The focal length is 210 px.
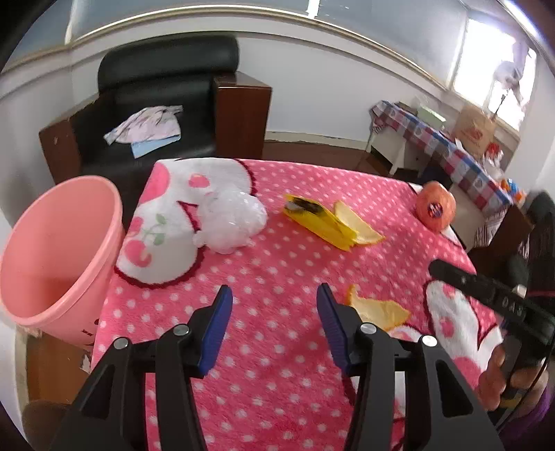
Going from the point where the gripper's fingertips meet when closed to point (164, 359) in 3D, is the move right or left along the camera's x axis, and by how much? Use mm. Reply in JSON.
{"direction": "left", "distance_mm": 38}

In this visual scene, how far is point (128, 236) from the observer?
0.189 m

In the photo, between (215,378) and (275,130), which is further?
(275,130)

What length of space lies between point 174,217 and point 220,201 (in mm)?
84

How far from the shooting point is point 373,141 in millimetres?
1656

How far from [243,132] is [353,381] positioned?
2.424 feet

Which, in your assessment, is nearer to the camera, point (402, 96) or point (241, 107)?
point (241, 107)

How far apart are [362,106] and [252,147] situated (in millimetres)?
1287

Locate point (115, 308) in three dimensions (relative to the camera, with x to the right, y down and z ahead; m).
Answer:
(-0.140, 0.064, 0.139)

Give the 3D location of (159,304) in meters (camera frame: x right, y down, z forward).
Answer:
(-0.102, 0.060, 0.160)

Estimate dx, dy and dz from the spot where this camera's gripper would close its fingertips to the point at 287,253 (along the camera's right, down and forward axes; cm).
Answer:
(1.2, -1.6, 9.0)

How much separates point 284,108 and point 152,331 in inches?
61.17

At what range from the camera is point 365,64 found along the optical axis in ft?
3.653

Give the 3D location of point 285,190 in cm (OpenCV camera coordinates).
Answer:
(1.3, -6.1, 28.8)

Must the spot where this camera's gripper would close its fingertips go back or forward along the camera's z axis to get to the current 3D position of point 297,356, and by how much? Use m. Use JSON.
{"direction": "forward", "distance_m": 0.022}

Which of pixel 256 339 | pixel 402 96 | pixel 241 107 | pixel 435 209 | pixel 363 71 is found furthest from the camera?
pixel 402 96

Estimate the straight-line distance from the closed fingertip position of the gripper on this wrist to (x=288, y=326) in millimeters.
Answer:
59

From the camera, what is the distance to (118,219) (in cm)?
17.7

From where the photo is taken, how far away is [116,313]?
0.137m

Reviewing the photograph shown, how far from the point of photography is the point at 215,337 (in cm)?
8.1

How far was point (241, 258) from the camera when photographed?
0.680 ft

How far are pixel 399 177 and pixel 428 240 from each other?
5.083ft

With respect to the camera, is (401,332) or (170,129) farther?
(170,129)

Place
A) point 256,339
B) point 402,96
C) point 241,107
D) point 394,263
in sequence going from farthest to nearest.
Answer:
1. point 402,96
2. point 241,107
3. point 394,263
4. point 256,339

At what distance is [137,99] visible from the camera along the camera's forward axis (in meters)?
0.744

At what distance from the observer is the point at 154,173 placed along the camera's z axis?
266 mm

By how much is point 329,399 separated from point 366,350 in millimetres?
107
